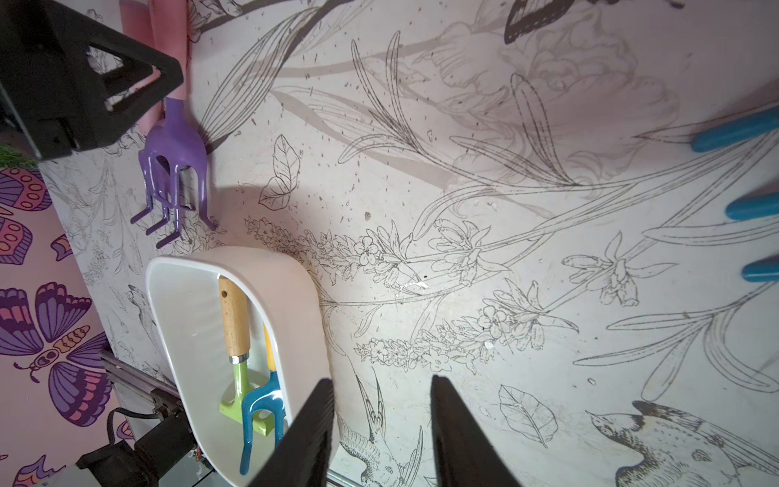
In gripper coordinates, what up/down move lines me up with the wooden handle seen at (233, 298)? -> Shift 8.4 cm down.
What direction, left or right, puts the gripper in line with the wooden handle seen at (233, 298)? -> Going by the photo, left.
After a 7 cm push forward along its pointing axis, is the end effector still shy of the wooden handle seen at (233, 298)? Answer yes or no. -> yes
